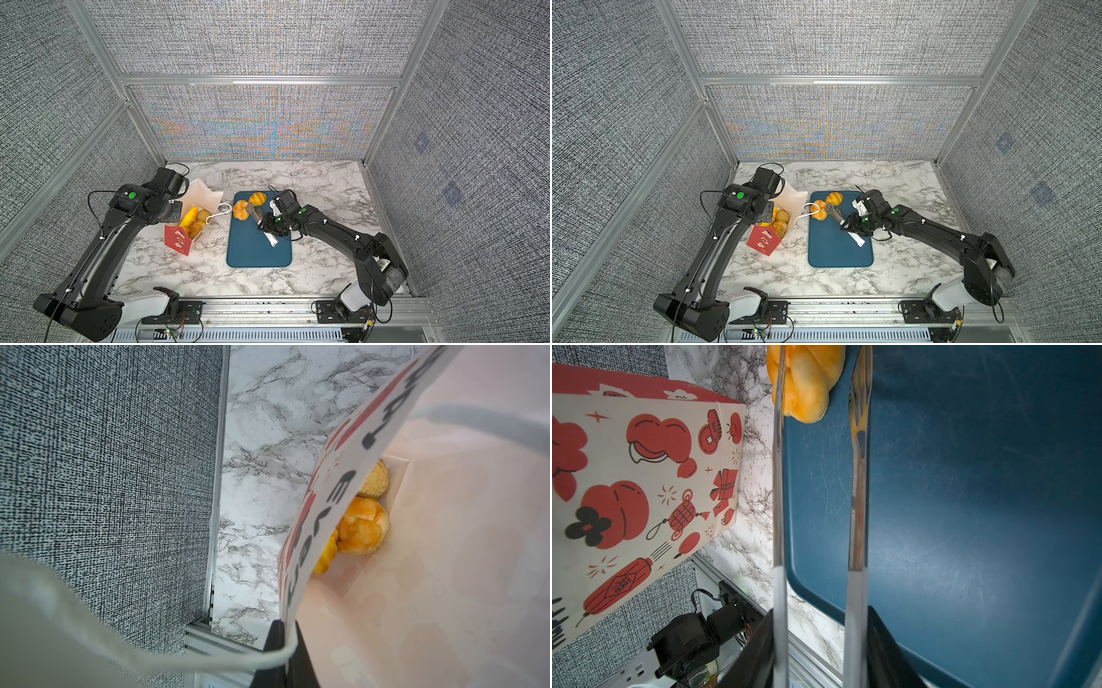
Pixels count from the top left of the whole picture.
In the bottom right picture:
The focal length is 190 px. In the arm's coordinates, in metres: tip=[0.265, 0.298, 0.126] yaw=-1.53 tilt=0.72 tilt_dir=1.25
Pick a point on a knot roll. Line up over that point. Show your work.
Knot roll: pixel (808, 381)
Where the gripper would land: (896, 549)
Offset right in the picture ≈ -0.078 m
Offset up in the picture ≈ 0.137 m
Picture right, in the arm's axes = (cos(yaw), sin(yaw)) = (cos(-1.53), sin(-1.53)) = (0.041, -0.999)
Picture up, in the arm's axes = (-sin(yaw), cos(yaw)) = (0.999, 0.041)
Move = offset right * picture right + offset up * picture up = -0.078 * (0.041, -0.999) + 0.137 * (0.999, 0.041) = (0.134, 0.084) m
New position = tip + move = (0.265, 0.298) + (0.134, 0.084) = (0.399, 0.382) m
Distance to move = sqrt(0.134^2 + 0.084^2) = 0.158 m
Lined up already (within 0.02 m)? 0.158 >= 0.02, so no
